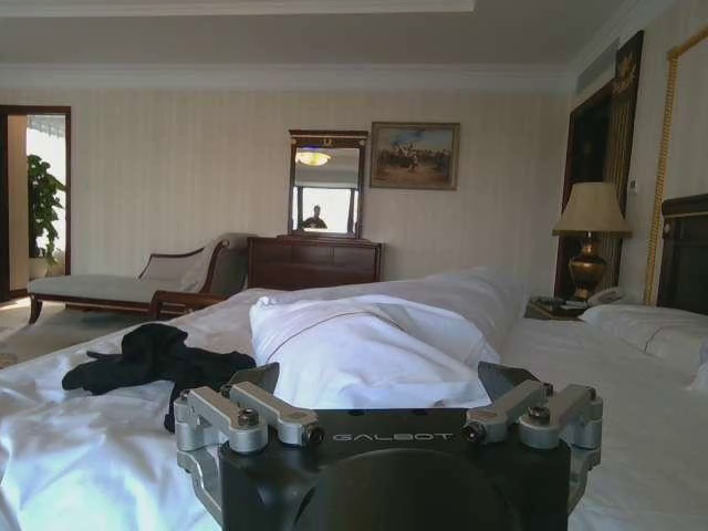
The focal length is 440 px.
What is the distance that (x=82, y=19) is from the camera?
128.54 inches

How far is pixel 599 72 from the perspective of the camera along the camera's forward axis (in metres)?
3.22

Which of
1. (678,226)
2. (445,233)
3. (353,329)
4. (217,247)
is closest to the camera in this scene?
(353,329)

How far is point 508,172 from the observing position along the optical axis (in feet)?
12.69

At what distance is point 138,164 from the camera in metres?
4.28

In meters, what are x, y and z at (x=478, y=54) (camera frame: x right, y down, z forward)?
(1.028, -1.792, 3.599)

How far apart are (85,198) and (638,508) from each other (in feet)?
16.38

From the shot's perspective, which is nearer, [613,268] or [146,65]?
[613,268]

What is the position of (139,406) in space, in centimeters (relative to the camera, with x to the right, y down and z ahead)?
(-35.3, 22.4, 71.3)

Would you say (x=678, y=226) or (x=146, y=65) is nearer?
(x=678, y=226)

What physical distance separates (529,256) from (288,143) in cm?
244.2

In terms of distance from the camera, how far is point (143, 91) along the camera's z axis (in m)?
4.22

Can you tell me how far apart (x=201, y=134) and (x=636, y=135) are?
11.734 feet

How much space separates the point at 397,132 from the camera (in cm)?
396.4

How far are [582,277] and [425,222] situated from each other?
5.348ft

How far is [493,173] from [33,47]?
13.848ft

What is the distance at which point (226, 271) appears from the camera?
372.3 cm

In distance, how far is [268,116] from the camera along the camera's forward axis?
410.2cm

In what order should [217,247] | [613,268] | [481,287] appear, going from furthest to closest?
[217,247], [613,268], [481,287]

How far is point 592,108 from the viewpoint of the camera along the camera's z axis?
330.1 centimetres

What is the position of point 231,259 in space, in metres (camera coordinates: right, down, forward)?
(-1.055, -0.096, 3.748)

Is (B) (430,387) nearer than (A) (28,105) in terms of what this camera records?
Yes

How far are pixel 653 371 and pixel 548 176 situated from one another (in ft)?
9.52
